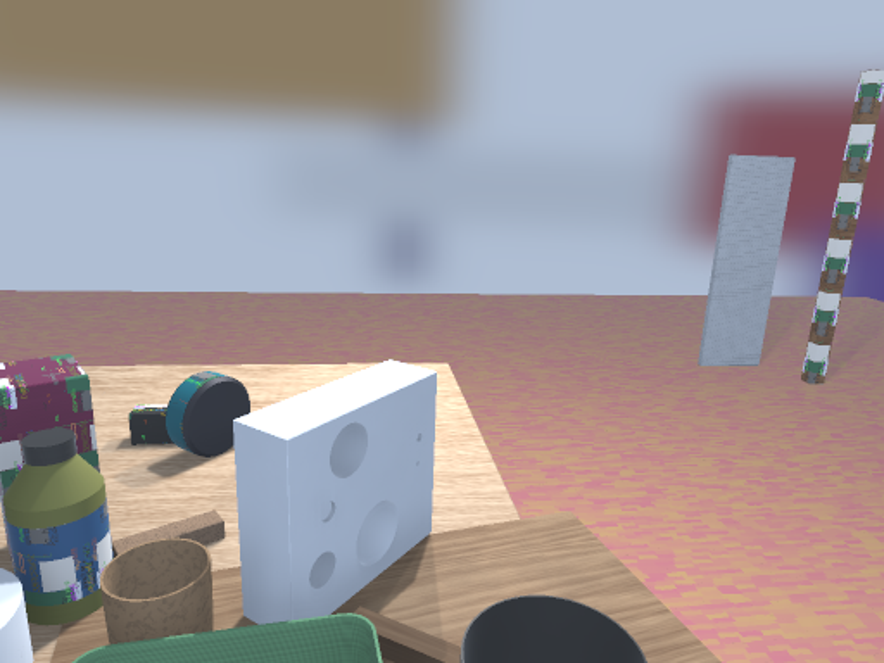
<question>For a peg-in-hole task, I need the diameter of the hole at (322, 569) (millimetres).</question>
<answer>25 millimetres.</answer>
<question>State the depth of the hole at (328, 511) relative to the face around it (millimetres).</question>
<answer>3 millimetres.</answer>
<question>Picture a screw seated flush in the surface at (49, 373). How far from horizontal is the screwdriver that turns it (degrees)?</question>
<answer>89°.</answer>
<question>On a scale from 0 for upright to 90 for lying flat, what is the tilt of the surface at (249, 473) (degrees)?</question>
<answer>0°.</answer>
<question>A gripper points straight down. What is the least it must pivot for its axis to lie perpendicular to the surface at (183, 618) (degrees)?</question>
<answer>88°.</answer>
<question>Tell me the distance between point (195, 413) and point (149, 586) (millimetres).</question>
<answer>234 millimetres.</answer>
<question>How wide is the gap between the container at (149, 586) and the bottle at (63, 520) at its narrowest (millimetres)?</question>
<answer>40 millimetres.</answer>
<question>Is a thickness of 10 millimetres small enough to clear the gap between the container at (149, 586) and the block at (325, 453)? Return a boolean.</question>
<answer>True</answer>
